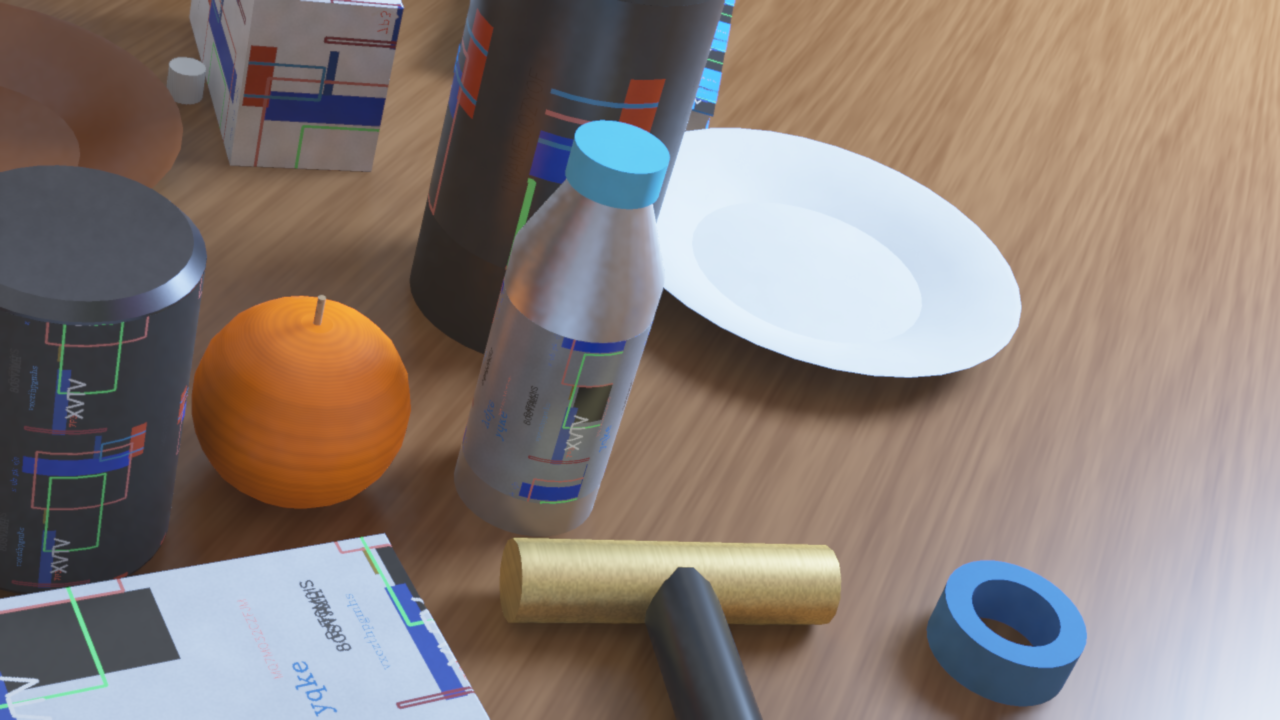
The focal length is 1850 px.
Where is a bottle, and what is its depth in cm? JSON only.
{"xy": [567, 338], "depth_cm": 58.0}
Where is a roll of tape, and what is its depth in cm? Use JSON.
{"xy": [994, 655], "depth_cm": 61.2}
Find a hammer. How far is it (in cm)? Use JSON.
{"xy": [675, 603], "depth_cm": 58.5}
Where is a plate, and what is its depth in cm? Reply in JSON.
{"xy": [830, 257], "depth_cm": 81.9}
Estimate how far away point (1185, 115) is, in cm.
105.5
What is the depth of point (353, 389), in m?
0.576
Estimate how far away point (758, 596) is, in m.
0.604
